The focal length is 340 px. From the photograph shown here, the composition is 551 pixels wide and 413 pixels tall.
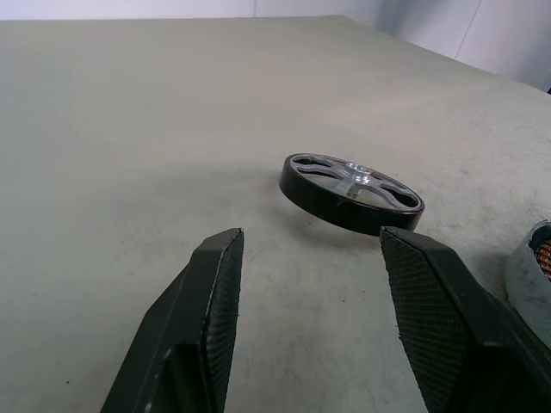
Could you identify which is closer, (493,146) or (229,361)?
(229,361)

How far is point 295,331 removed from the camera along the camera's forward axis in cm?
14.3

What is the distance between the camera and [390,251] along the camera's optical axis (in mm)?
96

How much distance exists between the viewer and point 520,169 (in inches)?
11.74

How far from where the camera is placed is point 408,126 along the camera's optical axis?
1.118 feet

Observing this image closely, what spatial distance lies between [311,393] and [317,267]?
0.208ft

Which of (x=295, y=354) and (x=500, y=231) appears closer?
(x=295, y=354)

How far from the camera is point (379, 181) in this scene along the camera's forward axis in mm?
198

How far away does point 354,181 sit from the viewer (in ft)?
0.625

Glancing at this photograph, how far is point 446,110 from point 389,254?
1.183 feet

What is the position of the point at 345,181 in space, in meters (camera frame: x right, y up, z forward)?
(0.039, 0.015, 0.191)

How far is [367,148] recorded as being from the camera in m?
0.288

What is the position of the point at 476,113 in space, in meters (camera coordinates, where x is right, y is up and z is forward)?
(0.237, 0.113, 0.397)

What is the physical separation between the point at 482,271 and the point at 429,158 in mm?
129

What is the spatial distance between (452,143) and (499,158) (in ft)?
0.140

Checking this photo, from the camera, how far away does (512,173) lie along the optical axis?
0.947 feet

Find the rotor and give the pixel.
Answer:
(350, 191)

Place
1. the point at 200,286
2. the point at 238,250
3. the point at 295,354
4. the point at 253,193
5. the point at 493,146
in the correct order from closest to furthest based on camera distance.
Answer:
the point at 200,286
the point at 238,250
the point at 295,354
the point at 253,193
the point at 493,146
